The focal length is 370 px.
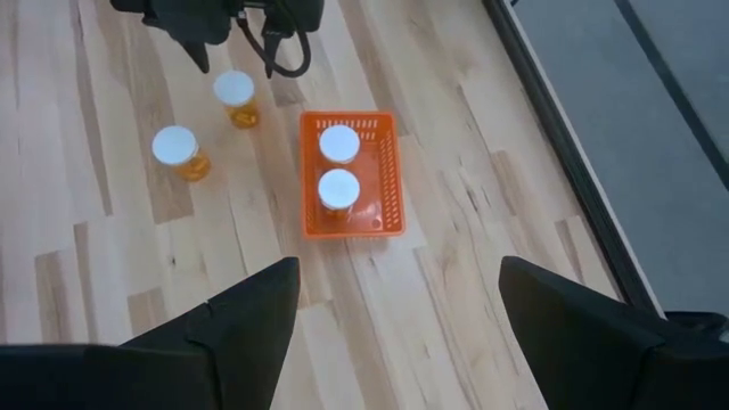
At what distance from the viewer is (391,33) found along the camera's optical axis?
0.55 meters

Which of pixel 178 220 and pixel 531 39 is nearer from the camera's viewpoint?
pixel 178 220

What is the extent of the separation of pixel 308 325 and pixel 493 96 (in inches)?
16.05

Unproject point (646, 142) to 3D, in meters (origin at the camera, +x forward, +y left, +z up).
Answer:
(1.597, -1.226, 0.279)

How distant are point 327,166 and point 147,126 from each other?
0.24 meters

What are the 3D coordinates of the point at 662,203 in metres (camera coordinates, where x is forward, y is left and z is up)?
(1.517, -1.232, 0.015)

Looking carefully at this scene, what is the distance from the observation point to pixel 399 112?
51.4cm

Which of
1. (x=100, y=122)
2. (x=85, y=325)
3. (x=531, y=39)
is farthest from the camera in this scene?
(x=531, y=39)

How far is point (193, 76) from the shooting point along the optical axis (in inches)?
19.50

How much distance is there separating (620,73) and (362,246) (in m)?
1.83

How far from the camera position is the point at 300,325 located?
0.42m

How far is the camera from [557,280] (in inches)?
3.38

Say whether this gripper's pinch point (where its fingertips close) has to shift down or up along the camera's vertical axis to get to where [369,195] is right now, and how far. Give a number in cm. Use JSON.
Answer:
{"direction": "up", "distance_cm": 3.3}

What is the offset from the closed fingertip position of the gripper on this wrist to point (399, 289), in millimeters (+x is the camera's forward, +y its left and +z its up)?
(338, -30, -82)

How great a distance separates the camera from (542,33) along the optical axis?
170.7 centimetres

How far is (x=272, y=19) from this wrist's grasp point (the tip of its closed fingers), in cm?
30.8

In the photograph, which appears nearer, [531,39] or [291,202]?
[291,202]

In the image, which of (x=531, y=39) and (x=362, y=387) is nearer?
(x=362, y=387)

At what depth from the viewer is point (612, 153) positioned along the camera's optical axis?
61.43 inches

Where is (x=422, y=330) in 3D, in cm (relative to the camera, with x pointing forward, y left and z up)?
(43.6, -6.7, -14.7)

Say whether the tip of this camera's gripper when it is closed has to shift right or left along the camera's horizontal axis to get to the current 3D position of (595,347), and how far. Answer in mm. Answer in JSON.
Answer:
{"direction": "right", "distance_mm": 32}

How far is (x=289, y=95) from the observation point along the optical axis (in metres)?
0.50

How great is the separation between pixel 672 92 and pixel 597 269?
1760 millimetres

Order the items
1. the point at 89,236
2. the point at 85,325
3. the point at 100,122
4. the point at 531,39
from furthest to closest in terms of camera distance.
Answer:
the point at 531,39
the point at 100,122
the point at 89,236
the point at 85,325

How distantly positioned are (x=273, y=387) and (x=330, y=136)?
1.159 ft

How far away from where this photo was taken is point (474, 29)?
570 mm

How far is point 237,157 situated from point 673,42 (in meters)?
2.25
